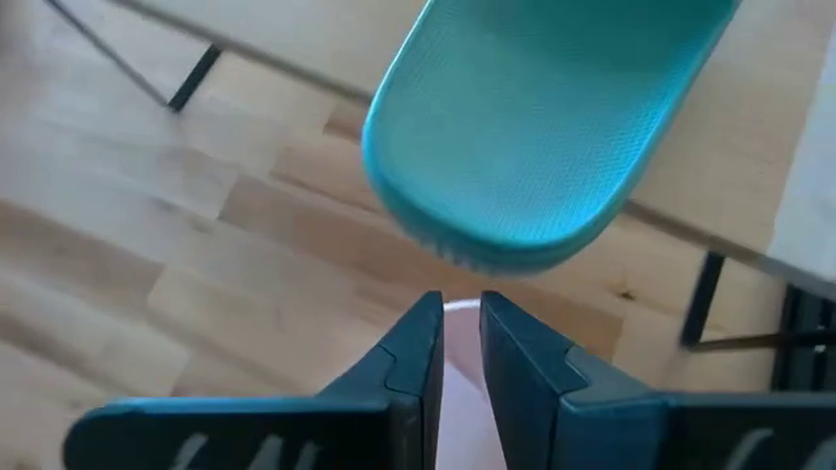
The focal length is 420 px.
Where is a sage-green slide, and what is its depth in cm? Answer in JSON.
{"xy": [532, 90], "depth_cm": 12.6}
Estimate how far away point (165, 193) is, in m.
0.319
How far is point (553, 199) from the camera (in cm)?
11.5
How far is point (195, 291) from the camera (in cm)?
29.5
